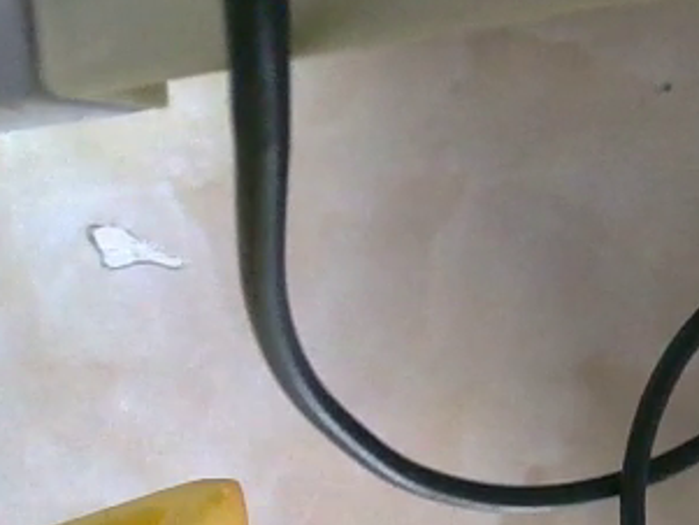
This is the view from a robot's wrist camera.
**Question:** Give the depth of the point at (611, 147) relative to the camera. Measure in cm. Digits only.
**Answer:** 12.5

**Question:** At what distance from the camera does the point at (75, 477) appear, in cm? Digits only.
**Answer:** 16.0

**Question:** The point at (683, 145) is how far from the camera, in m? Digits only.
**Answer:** 0.121

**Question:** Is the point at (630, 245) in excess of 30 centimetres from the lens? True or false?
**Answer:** false

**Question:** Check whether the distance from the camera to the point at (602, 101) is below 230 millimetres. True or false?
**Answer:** true

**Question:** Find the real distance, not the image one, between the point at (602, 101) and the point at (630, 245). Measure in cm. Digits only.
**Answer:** 2.1

